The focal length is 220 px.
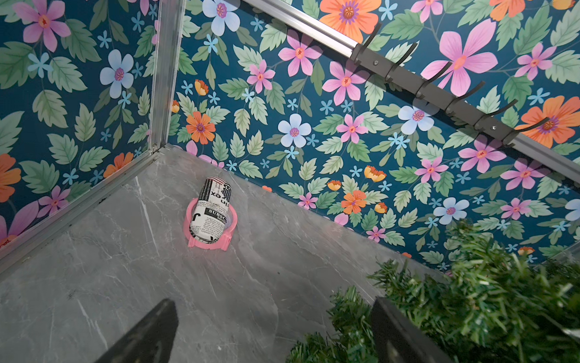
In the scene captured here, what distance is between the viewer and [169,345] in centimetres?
8.5

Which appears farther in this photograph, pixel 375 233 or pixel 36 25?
pixel 375 233

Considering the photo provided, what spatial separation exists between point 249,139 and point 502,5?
1.901 ft

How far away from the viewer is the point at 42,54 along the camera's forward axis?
291 mm

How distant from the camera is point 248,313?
0.376m

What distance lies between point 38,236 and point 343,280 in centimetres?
57.0

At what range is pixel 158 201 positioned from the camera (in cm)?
45.9

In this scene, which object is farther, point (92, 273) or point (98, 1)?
point (98, 1)

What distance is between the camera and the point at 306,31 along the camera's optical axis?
1.542ft

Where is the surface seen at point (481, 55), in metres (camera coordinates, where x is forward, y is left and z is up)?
(0.480, -0.392, 0.242)

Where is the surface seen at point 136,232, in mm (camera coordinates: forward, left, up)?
(389, 281, -87)

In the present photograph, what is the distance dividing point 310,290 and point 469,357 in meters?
0.437

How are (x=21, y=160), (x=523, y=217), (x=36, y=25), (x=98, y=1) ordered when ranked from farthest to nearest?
(x=523, y=217) > (x=98, y=1) > (x=21, y=160) > (x=36, y=25)

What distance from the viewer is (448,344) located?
70 mm

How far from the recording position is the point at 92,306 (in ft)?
0.946

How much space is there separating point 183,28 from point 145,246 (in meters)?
0.465

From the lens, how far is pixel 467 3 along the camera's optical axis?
444 millimetres

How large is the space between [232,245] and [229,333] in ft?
0.510

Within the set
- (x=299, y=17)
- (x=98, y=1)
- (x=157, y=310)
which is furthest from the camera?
(x=299, y=17)

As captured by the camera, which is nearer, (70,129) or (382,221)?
(70,129)

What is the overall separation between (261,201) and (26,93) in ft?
1.513

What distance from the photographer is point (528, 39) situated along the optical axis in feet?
1.505

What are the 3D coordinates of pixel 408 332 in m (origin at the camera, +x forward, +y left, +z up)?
(0.081, -0.042, -0.050)
